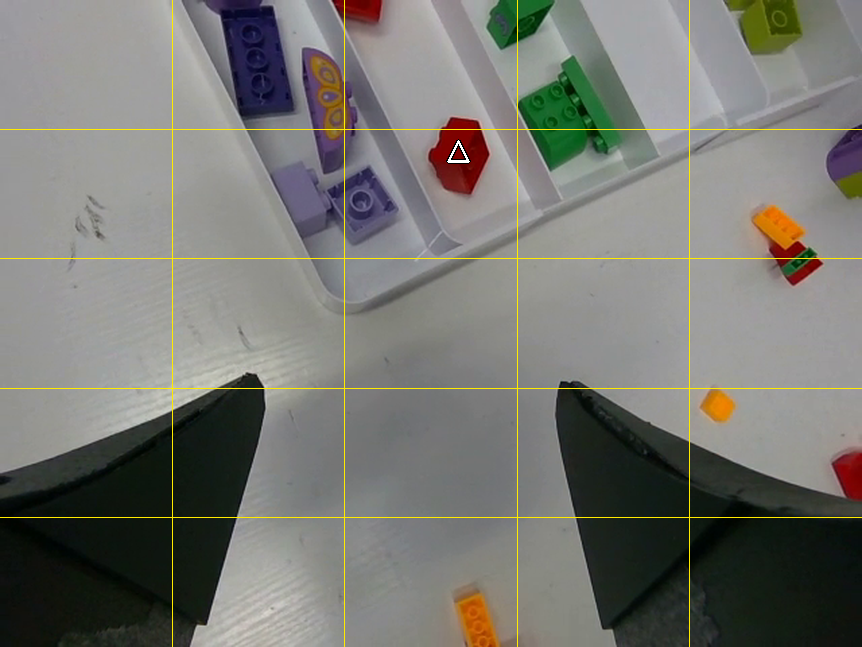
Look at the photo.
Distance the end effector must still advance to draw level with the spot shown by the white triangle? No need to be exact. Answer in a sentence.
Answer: Ignoring sideways offset, the spot shown by the white triangle is ahead of the fingertips along the gripper's pointing direction by 8 inches.
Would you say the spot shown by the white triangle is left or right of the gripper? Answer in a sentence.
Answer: The spot shown by the white triangle lies to the gripper's right.
